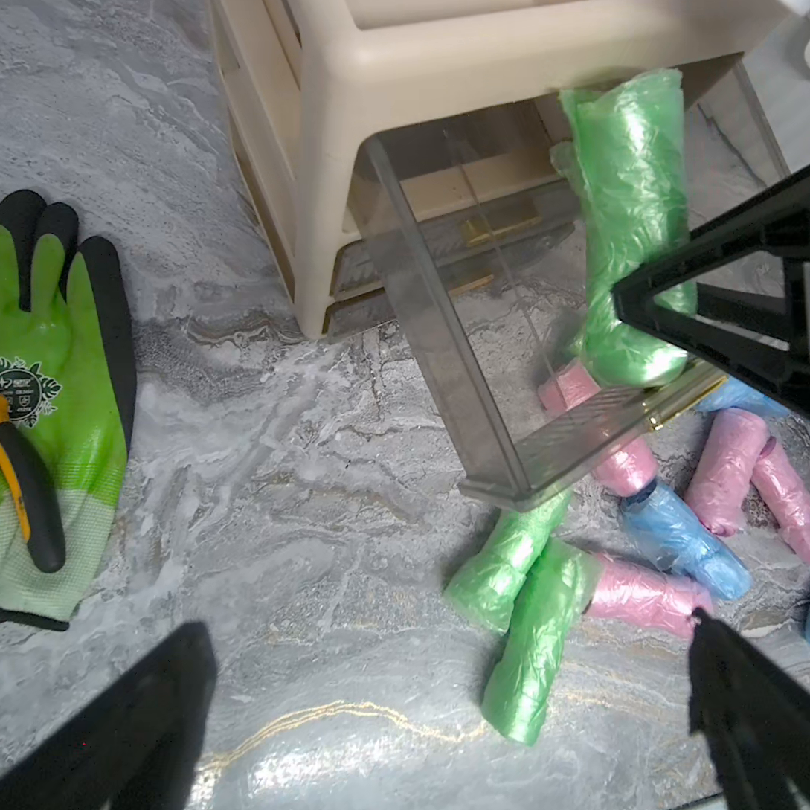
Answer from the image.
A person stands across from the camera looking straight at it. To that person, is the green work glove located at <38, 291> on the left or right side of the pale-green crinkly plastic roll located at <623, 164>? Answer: right
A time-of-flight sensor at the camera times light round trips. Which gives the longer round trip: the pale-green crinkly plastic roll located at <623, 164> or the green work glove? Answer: the green work glove
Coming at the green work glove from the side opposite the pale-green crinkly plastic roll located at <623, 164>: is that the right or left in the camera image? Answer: left
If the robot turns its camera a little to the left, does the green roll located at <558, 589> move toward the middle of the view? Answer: no
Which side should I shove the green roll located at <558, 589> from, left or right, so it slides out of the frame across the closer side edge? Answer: left
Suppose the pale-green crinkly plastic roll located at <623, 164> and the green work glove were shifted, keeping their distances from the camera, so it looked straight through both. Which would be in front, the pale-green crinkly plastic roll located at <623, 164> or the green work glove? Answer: the pale-green crinkly plastic roll
